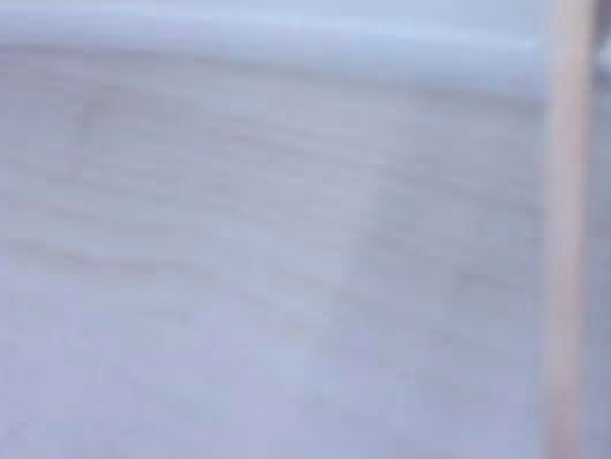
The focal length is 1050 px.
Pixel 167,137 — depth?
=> ~12.0 in
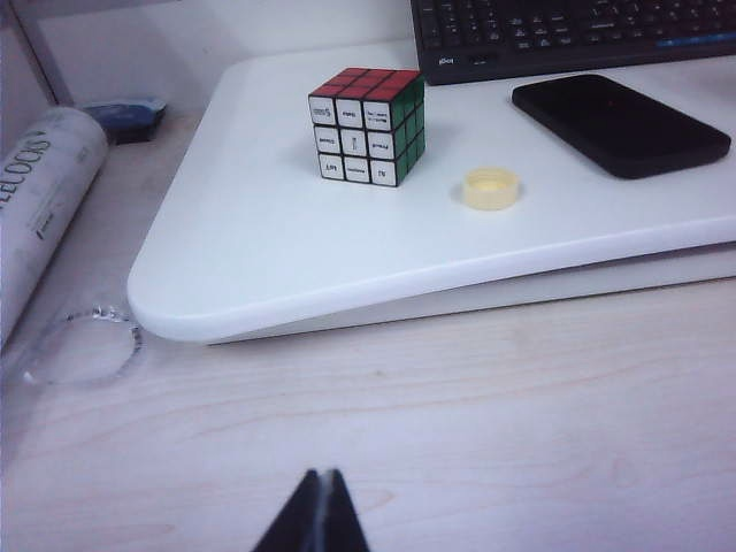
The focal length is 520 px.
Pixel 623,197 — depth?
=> ~12.2 in
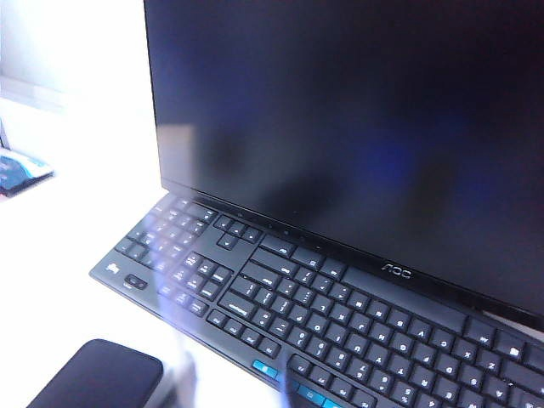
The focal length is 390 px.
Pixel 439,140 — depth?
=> ~10.7 in
